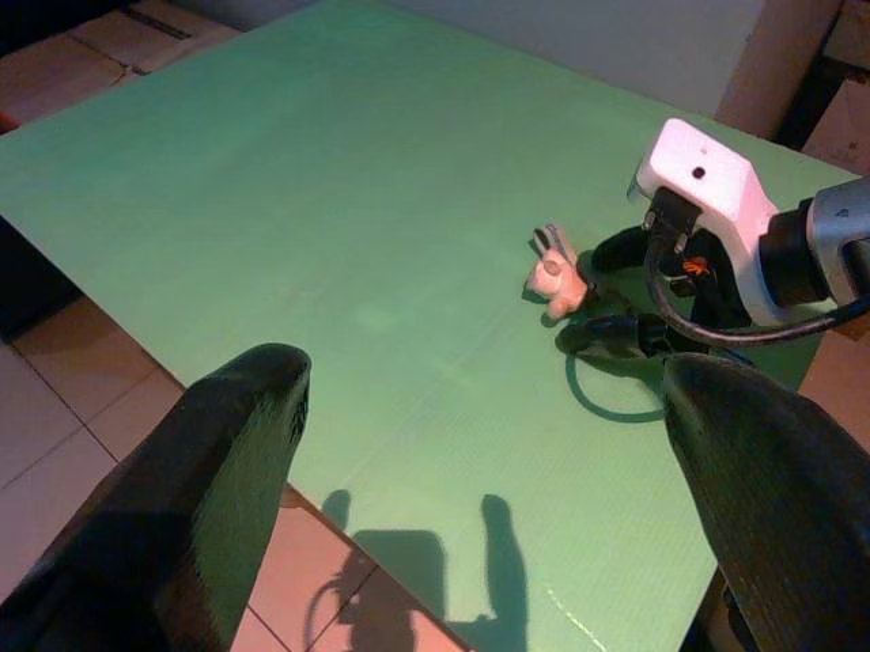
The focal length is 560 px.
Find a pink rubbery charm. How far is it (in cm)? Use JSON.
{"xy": [553, 279], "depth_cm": 34.2}
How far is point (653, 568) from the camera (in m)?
0.261
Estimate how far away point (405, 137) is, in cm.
46.5
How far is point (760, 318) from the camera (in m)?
0.258
